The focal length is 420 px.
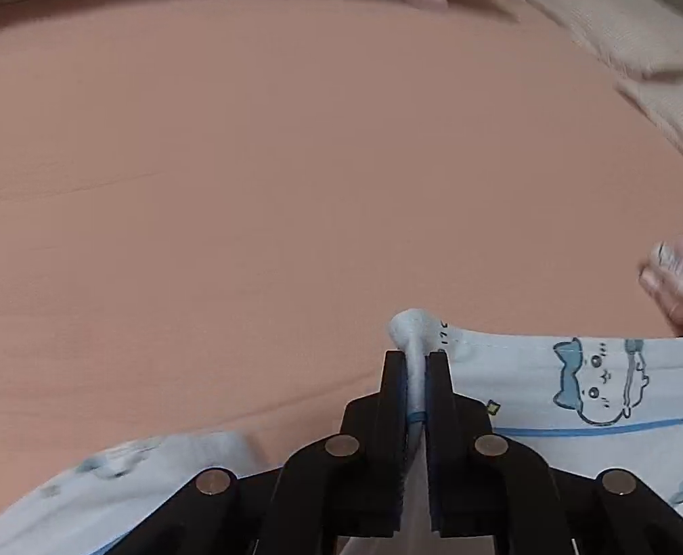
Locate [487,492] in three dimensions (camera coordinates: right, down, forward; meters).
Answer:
(0.024, 0.038, 0.063)

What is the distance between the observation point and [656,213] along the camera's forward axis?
0.25 m

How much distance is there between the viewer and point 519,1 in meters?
0.45

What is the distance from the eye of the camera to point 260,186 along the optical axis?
21.0 cm

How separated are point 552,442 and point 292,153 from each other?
0.19 metres

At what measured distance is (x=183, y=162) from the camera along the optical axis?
212 mm

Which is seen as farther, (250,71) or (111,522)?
(250,71)

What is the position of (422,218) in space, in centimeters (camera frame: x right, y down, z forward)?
(4.1, -3.0, 21.2)

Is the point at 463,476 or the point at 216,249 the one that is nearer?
the point at 463,476

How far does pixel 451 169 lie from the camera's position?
236mm

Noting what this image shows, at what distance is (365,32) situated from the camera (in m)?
0.31

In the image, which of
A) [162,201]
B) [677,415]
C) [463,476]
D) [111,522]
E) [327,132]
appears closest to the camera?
[463,476]

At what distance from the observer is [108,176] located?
0.20 meters

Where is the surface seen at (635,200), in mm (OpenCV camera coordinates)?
(218, -57, 253)

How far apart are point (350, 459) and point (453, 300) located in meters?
0.13

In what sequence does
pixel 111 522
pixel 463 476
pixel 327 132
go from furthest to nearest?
pixel 327 132 → pixel 111 522 → pixel 463 476

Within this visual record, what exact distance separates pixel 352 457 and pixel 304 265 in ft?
0.41

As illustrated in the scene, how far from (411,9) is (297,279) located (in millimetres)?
336

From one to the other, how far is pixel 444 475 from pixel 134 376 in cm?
13.3

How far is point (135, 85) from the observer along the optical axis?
24.3 cm

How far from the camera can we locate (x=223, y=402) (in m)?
0.15

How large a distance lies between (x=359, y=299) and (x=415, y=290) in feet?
0.09

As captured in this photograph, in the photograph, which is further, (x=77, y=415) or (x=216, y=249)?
(x=216, y=249)
